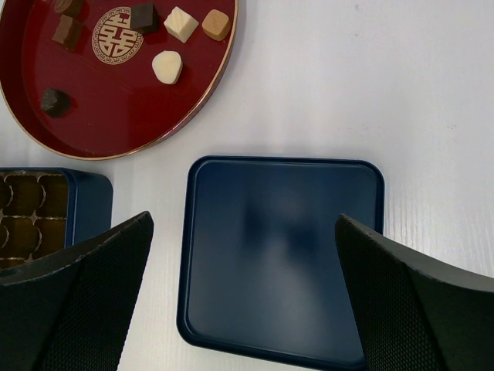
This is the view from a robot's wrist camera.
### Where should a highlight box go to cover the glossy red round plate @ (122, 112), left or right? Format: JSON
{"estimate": "left"}

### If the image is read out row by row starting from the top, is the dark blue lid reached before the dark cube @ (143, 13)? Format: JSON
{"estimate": "no"}

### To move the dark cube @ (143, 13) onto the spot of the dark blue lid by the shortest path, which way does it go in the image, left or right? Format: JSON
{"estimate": "right"}

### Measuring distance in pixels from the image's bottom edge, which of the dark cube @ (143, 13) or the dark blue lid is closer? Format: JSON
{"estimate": "the dark blue lid"}

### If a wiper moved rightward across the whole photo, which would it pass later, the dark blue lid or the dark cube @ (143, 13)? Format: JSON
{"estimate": "the dark blue lid"}

